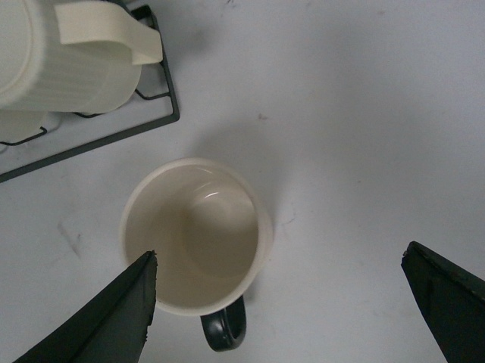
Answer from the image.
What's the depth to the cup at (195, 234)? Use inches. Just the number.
10.5
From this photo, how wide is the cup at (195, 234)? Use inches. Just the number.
3.6
